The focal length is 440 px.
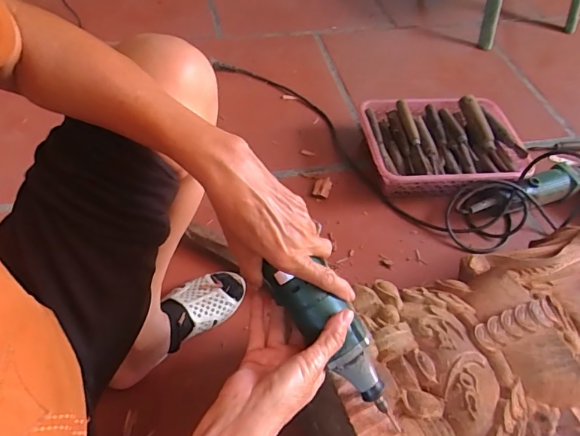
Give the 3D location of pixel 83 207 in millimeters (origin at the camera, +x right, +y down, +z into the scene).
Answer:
(-187, -9, 394)

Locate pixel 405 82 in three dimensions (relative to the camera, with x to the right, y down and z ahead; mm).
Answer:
(329, -387, 1243)

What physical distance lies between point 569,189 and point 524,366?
536 mm

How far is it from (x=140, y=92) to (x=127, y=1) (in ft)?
3.87

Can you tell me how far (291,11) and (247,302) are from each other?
0.96 metres

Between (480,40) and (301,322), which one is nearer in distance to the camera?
(301,322)

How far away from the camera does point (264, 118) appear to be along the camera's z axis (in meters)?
1.01

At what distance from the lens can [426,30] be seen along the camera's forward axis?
51.31 inches

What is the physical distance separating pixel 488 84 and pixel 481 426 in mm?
1005

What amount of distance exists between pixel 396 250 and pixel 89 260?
553 millimetres

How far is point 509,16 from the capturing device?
1441mm

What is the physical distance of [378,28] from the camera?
4.263ft

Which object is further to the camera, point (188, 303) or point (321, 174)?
point (321, 174)

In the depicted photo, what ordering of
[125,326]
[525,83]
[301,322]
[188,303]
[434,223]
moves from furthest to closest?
[525,83] → [434,223] → [188,303] → [125,326] → [301,322]

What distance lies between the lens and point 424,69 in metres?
1.23

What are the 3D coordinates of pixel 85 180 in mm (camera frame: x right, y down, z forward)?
(-183, -33, 389)

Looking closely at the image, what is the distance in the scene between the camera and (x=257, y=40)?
3.878ft

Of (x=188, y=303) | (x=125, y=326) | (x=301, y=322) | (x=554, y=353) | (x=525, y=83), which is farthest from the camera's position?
(x=525, y=83)

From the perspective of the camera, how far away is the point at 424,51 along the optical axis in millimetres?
1267

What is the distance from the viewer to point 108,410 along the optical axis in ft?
1.99

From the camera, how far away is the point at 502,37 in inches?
52.52

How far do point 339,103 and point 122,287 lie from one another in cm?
75.7

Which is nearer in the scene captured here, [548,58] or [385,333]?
[385,333]
